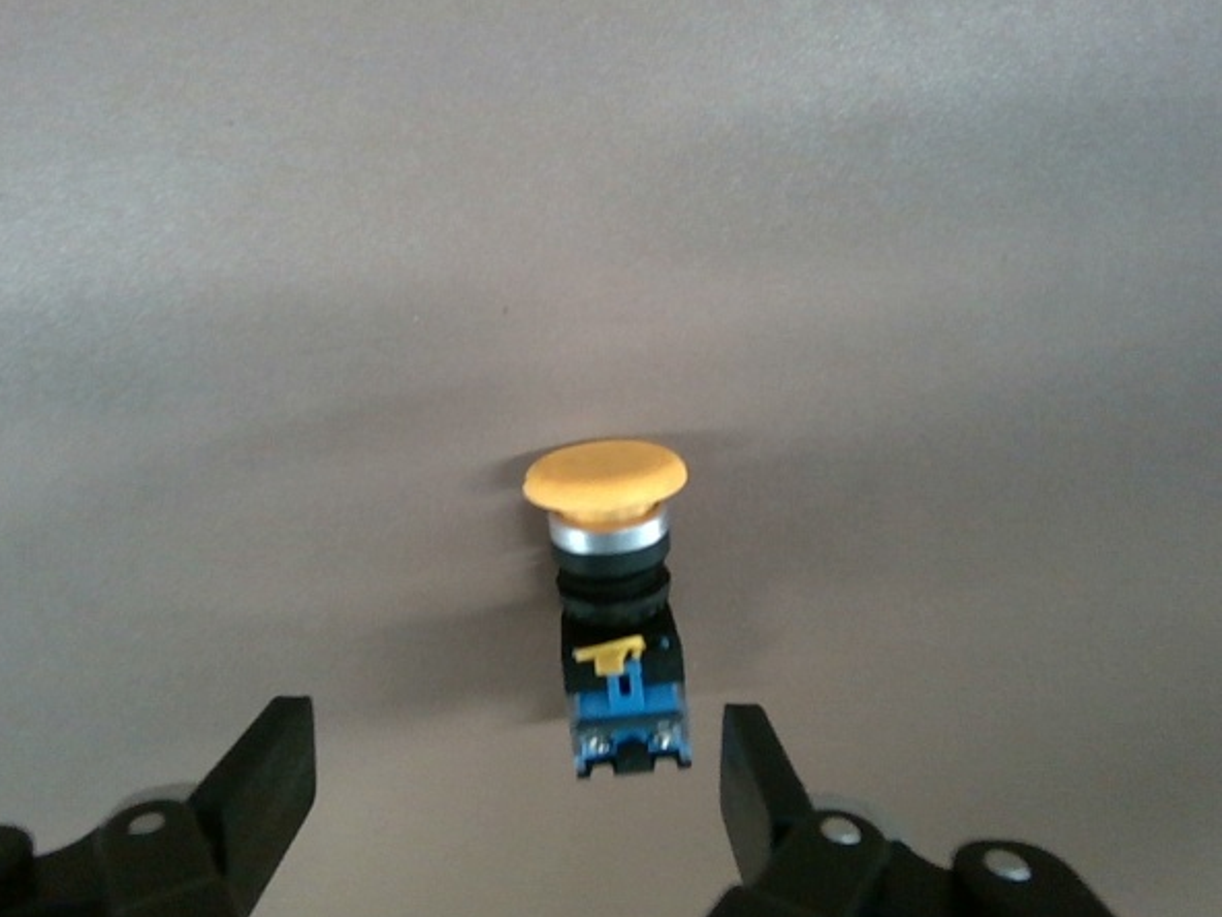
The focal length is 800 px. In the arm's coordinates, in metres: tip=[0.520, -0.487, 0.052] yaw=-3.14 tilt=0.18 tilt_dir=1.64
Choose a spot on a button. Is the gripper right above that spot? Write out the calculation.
Button: at (612, 602)
Where the gripper would land: (527, 622)
Gap right in the image ~ 0.022 m
Gap up in the image ~ 0.019 m
Image right, in the arm's axes = (cos(yaw), sin(yaw)) = (cos(-3.14), sin(-3.14)) = (-1.000, -0.002)
Image up, in the arm's axes = (-sin(yaw), cos(yaw)) = (0.002, -1.000)
Move = gap right * image right + gap up * image up = 0.022 * (-1.000, -0.002) + 0.019 * (0.002, -1.000) = (-0.022, -0.019) m
Target = tip + move = (0.520, -0.487) + (-0.022, -0.019) = (0.498, -0.506) m
Length of the move = sqrt((-0.022)**2 + (-0.019)**2) = 0.029 m
Lined up (within 0.02 m)? 0.029 >= 0.02, so no
